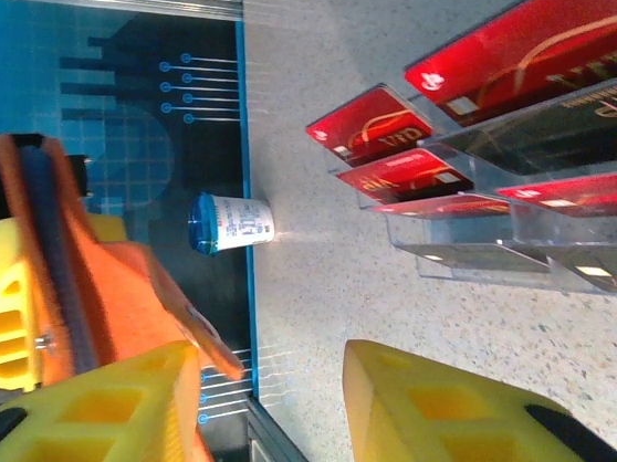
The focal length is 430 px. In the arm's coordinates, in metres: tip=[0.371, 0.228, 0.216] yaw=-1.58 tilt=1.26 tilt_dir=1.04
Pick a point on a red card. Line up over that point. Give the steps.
Red card: pixel (546, 48)
Spot straight below the gripper: right of the image
Gap right in the image ~ -0.011 m
Gap up in the image ~ 0.086 m
Image right, in the arm's axes = (cos(yaw), sin(yaw)) = (cos(-1.58), sin(-1.58)) = (-0.009, -1.000)
Image up, in the arm's axes = (-sin(yaw), cos(yaw)) = (1.000, -0.009)
Move = gap right * image right + gap up * image up = -0.011 * (-0.009, -1.000) + 0.086 * (1.000, -0.009) = (0.086, 0.010) m
Goal = tip + move = (0.371, 0.228) + (0.086, 0.010) = (0.457, 0.238) m
Length of the move = sqrt(0.086**2 + 0.010**2) = 0.087 m
Lined up before the move (within 0.02 m)? 0.087 >= 0.02, so no
